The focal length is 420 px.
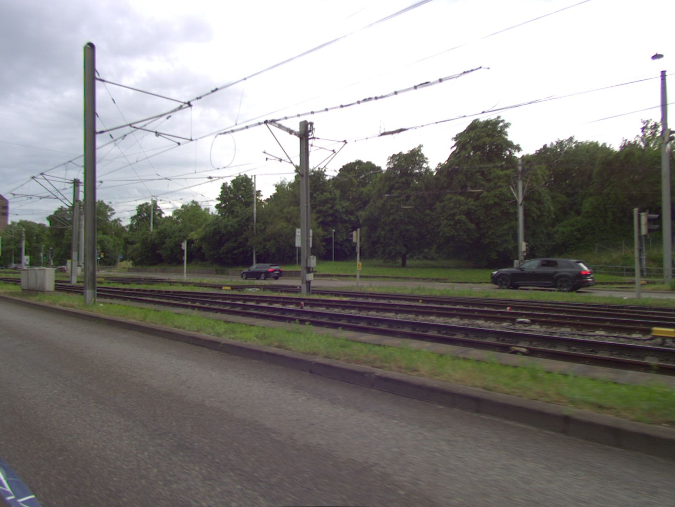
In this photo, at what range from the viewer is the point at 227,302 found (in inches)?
650

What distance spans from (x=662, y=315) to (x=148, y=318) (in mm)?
12435

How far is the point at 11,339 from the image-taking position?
26.4ft

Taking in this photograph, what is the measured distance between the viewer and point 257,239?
1769 inches

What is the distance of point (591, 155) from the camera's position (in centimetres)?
5088

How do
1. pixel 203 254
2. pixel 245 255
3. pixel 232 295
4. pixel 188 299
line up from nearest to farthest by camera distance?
pixel 188 299
pixel 232 295
pixel 245 255
pixel 203 254

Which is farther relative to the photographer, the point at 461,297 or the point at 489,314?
the point at 461,297

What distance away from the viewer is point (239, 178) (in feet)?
206

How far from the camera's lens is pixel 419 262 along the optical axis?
54.7 m

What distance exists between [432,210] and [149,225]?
53117 millimetres

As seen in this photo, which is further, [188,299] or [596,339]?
[188,299]

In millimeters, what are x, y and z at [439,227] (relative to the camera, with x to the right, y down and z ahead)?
(9686, -2394, 40244)

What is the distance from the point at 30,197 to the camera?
1095 inches

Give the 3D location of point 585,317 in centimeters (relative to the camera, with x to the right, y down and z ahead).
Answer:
(629, 157, 1088)

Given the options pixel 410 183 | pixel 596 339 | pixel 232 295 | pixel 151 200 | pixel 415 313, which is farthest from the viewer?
pixel 151 200

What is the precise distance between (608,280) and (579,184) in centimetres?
3331

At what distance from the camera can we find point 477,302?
15519 millimetres

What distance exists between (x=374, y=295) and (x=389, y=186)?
25.3 m

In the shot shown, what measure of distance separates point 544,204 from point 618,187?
415 inches

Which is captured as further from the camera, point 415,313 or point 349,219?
point 349,219

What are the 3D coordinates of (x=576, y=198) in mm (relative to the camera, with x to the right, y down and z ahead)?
(27051, -6070, 48516)

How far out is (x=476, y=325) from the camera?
10.2 metres

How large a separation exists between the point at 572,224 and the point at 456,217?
52.5 feet
